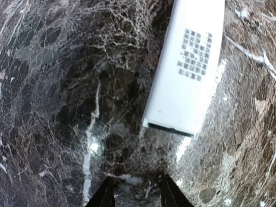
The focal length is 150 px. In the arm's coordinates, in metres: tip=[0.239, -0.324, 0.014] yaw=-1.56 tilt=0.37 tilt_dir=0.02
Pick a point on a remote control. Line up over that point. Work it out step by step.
Remote control: pixel (185, 69)
Spot straight below the gripper: (137, 180)
Error right in the image ≈ 0.023 m
Error up in the image ≈ 0.071 m
Image right, in the arm's axes = (cos(yaw), sin(yaw)) = (cos(-1.56), sin(-1.56)) = (0.011, -1.000)
Image up, in the arm's axes = (-sin(yaw), cos(yaw)) = (1.000, 0.011)
Move = error right × image right + error up × image up = 0.023 × (0.011, -1.000) + 0.071 × (1.000, 0.011) = (0.071, -0.022) m
Target = tip + move = (0.239, -0.324) + (0.071, -0.022) = (0.310, -0.346) m
Distance to move = √(0.071² + (-0.022)²) = 0.074 m
Lined up to begin with (within 0.02 m)? 0.074 ≥ 0.02, so no
